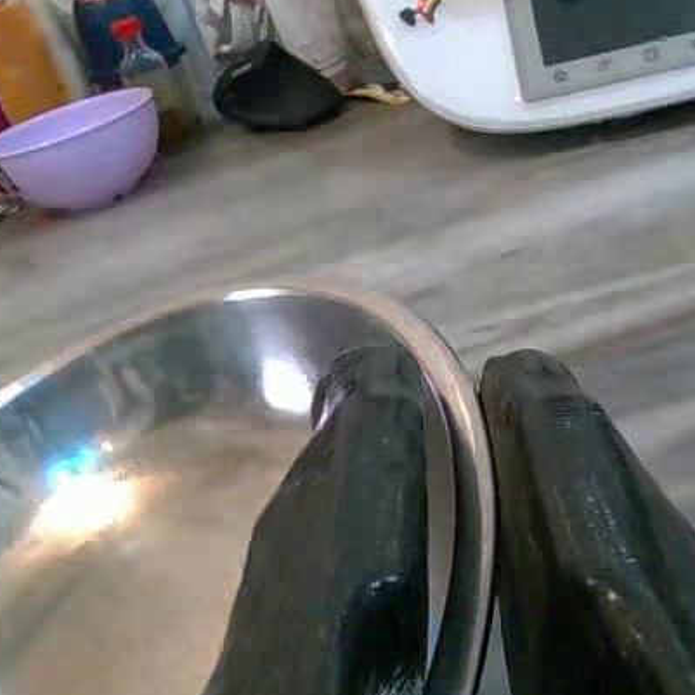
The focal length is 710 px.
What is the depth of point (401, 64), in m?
0.386
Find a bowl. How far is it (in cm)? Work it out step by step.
Location: (75, 156)
Opposite edges: (0, 183), (158, 131)
Size in the image = sqrt((158 - 0)^2 + (183 - 131)^2) = 166 px
Real size ≈ 11.7 cm
Depth = focal length * real size / size in the image = 710 * 11.7 / 166 = 50.0 cm
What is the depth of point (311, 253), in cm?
36.7
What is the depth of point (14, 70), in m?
0.576
